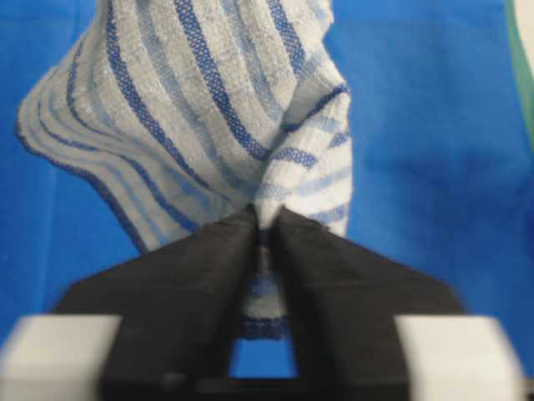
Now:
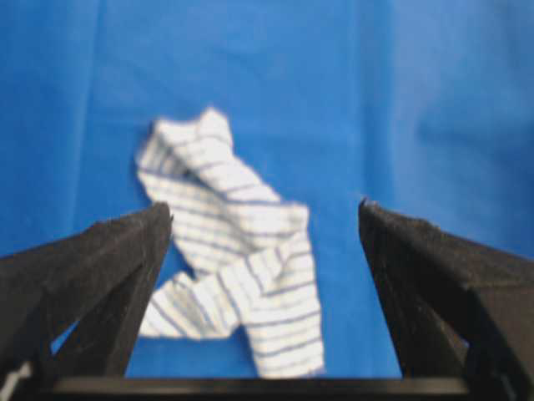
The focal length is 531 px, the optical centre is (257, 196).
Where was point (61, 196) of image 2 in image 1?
[35, 229]
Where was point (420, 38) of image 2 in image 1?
[366, 80]
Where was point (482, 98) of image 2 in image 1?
[423, 131]
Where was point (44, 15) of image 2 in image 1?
[20, 64]
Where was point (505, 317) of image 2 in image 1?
on the gripper
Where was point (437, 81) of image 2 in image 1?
[382, 117]
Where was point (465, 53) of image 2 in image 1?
[407, 92]
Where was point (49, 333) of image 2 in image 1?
on the gripper
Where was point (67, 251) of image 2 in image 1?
on the gripper
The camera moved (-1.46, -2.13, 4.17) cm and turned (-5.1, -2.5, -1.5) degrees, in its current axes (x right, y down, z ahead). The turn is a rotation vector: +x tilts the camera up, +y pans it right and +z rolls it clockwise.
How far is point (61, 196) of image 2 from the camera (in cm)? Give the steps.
Match in image 1: (35, 229)
Lens distortion: small
With the camera's turn undone = (35, 229) rotated by (5.1, 2.5, 1.5) degrees = (62, 176)
Parallax in y = 176 - 196 = -20 px
Pixels from centre = 176 - 196 = -20 px
Depth = (focal length * move down - pixels from centre * move ahead) / parallax = (531 * (-2.13) - (-20) * 4.17) / (-20) = (-1131.03 - (-83.4)) / (-20) = -1047.63 / (-20) = 52.4 cm
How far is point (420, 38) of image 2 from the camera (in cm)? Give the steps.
Match in image 1: (366, 80)
Lens distortion: small
With the camera's turn undone = (366, 80) rotated by (5.1, 2.5, 1.5) degrees = (397, 31)
Parallax in x = 397 - 420 = -23 px
Pixels from centre = 397 - 257 = 140 px
Depth = (focal length * move right - pixels from centre * move ahead) / parallax = (531 * (-1.46) - 140 * 4.17) / (-23) = (-775.26 - 583.8) / (-23) = -1359.06 / (-23) = 59.1 cm
